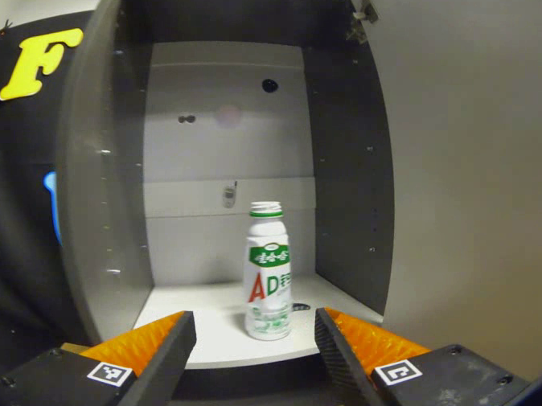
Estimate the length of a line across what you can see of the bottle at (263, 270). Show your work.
Physical size ~ 5.8 cm
Edges: (243, 271), (292, 270)
Apparent size = sqrt((292 - 243)**2 + (271 - 270)**2) = 49 px
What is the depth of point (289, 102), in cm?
54.7
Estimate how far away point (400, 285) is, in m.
0.251
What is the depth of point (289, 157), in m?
0.543
